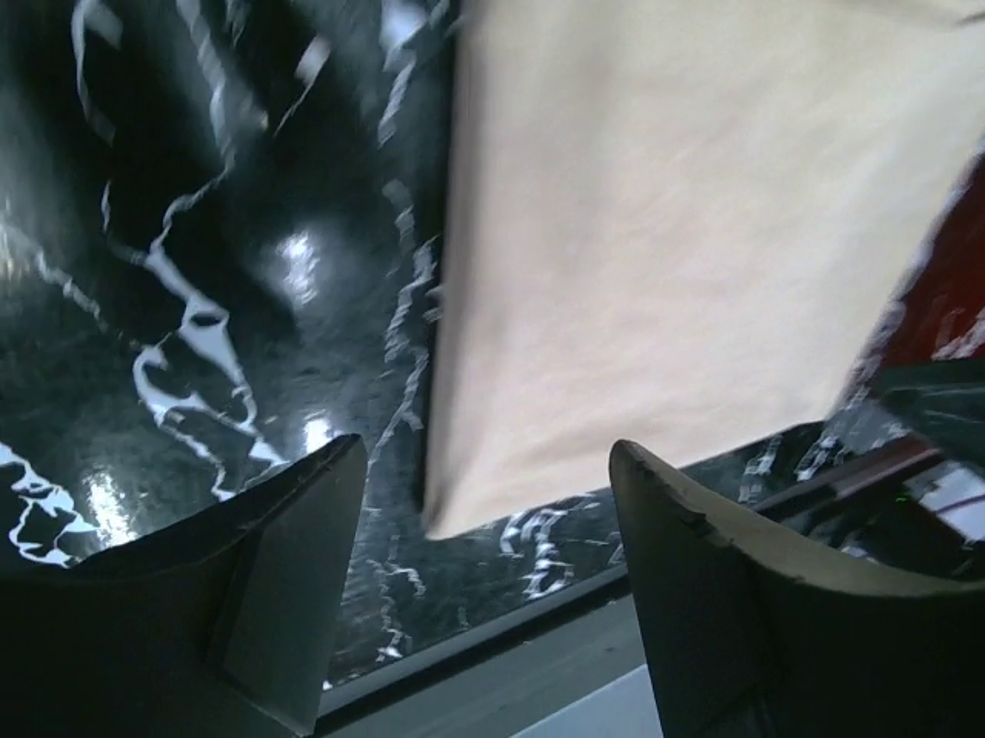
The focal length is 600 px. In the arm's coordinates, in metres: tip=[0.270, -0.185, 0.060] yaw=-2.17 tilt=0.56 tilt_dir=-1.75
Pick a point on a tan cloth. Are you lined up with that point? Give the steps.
Tan cloth: pixel (699, 185)
Going straight down, the gripper lands at: (409, 352)
Offset right in the picture ≈ 0.102 m
Offset up in the picture ≈ 0.037 m
Picture right, in the arm's axes = (cos(yaw), sin(yaw)) = (cos(-2.17), sin(-2.17)) = (-0.564, -0.826)
Picture up, in the arm's axes = (-sin(yaw), cos(yaw)) = (0.826, -0.564)
Move = offset right · picture right + offset up · picture up = 0.102 · (-0.564, -0.826) + 0.037 · (0.826, -0.564) = (-0.027, -0.105) m
Target = tip + move = (0.270, -0.185) + (-0.027, -0.105) = (0.243, -0.290) m
Distance to move = √((-0.027)² + (-0.105)²) = 0.108 m
Lined up (within 0.02 m)? 0.108 ≥ 0.02, so no
